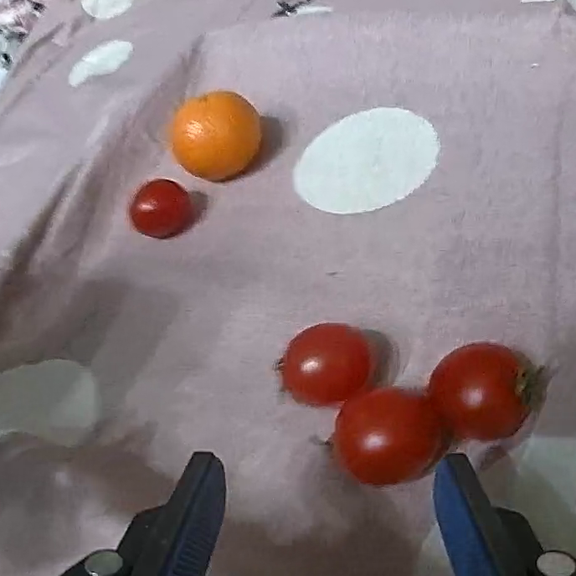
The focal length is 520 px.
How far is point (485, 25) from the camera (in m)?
0.225
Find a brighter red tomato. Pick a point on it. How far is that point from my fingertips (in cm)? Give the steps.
Where the fingertips would meet: pixel (339, 478), depth ≈ 12.9 cm
Brighter red tomato: pixel (390, 433), depth ≈ 13.3 cm
Forward = object depth - fingertip depth = 13.3 - 12.9 = 0.4 cm
Right of the fingertips ≈ 1.3 cm
Down from the fingertips ≈ -1.1 cm
Distance = sqrt(forward^2 + right^2 + down^2) = sqrt(0.4^2 + 1.3^2 + (-1.1)^2) = 1.7 cm
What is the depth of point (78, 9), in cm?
47.6
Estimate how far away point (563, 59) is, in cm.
20.4
